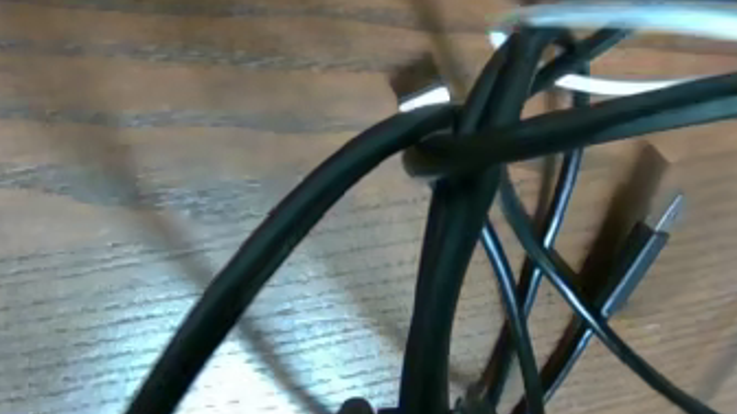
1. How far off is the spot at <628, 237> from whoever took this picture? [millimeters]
Around 204 mm.
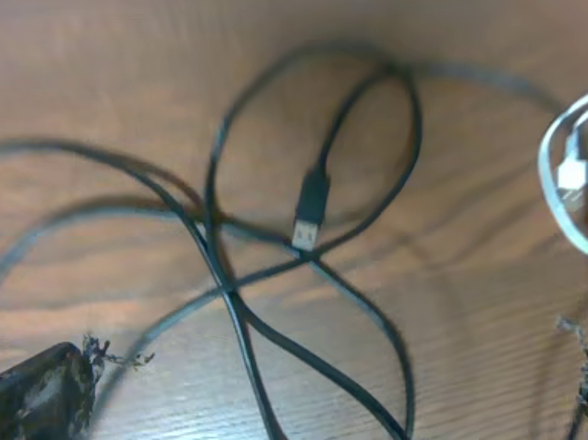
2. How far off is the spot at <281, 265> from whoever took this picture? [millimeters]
Around 275 mm.
